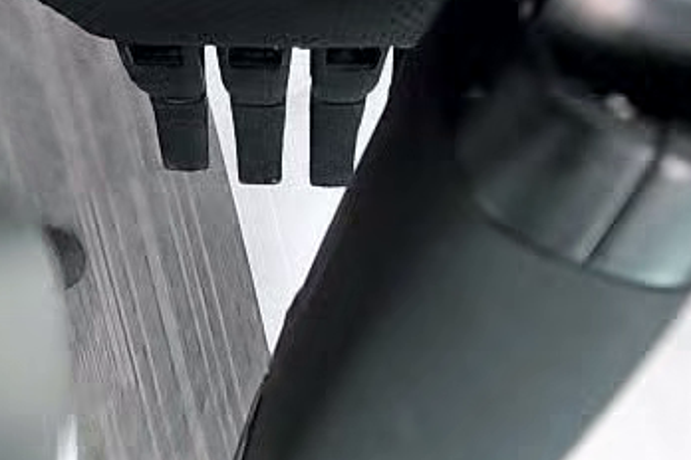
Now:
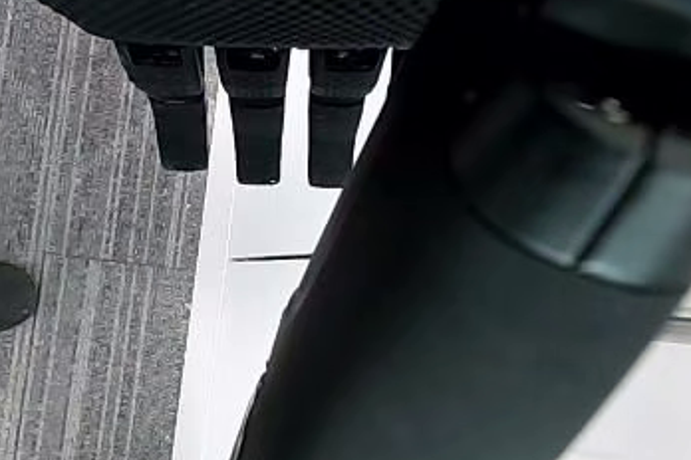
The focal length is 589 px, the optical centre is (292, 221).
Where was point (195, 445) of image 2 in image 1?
[275, 284]
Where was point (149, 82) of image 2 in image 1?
on the gripper
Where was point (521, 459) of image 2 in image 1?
on the gripper
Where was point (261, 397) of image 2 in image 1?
on the gripper
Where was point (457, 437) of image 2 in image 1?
on the gripper
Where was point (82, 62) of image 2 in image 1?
out of view
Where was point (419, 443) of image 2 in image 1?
on the gripper
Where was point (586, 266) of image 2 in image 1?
on the gripper
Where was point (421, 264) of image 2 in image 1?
on the gripper
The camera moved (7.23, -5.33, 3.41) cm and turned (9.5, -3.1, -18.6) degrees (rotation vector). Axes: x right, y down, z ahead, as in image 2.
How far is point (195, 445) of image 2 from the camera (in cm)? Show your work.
Match in image 1: (275, 284)
Lens distortion: small
With the camera's turn undone = (275, 284) rotated by (-9.5, 3.1, 18.6) degrees = (270, 380)
Shift in x = 270 - 195 = 75 px
Pixels from centre = 270 - 292 = -22 px
Depth = (focal length * move right - pixels from centre * move ahead) / shift = (589 * 7.23 - (-22) * 3.41) / 75 = (4258.47 - (-75.02)) / 75 = 4333.49 / 75 = 57.8 cm
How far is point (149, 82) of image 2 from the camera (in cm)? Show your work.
Match in image 1: it moves with the camera, so can't triangulate
Depth ≈ 12.5 cm
